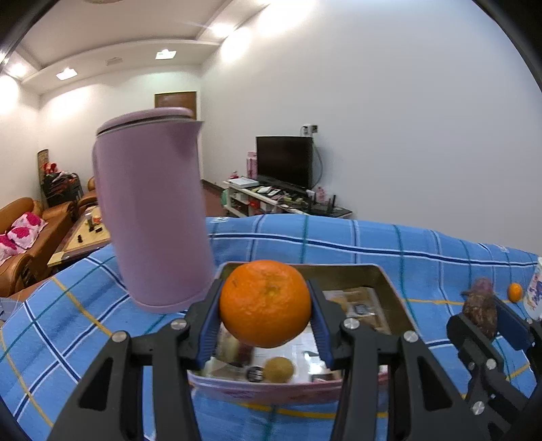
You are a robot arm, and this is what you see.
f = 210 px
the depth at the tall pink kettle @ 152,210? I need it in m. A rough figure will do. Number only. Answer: 0.18
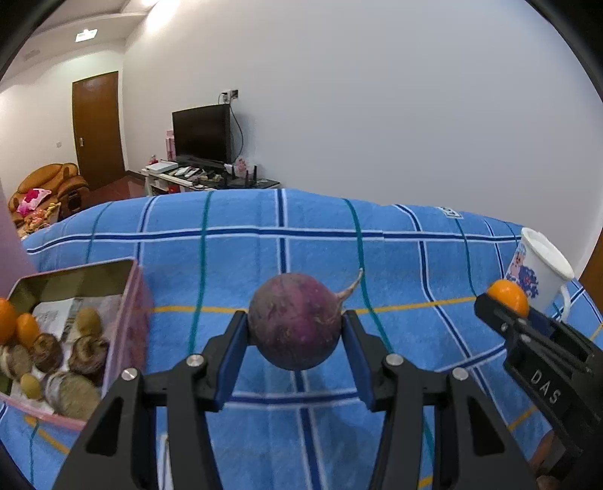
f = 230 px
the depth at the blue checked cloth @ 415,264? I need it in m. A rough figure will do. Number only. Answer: 0.23
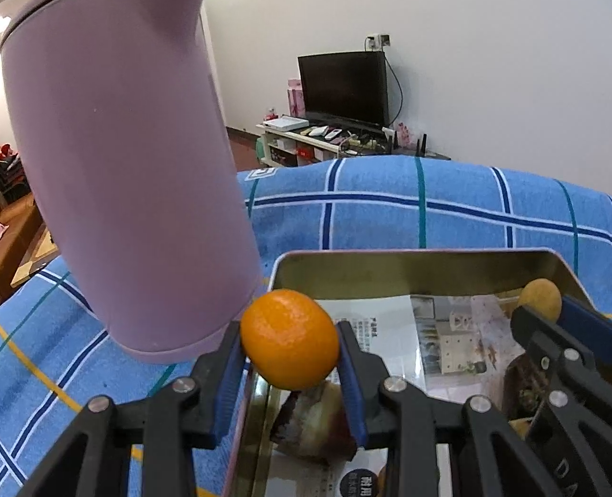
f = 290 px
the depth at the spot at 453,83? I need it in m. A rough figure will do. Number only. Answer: 1.13
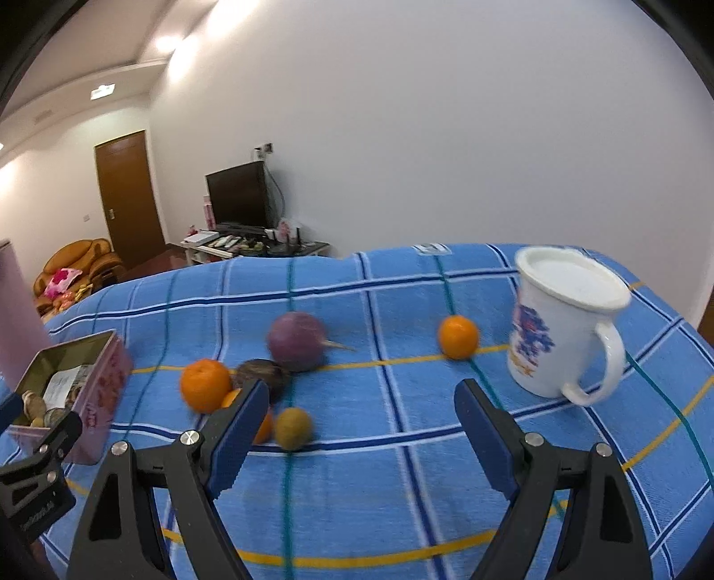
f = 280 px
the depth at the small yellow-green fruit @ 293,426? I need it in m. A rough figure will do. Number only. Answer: 0.16
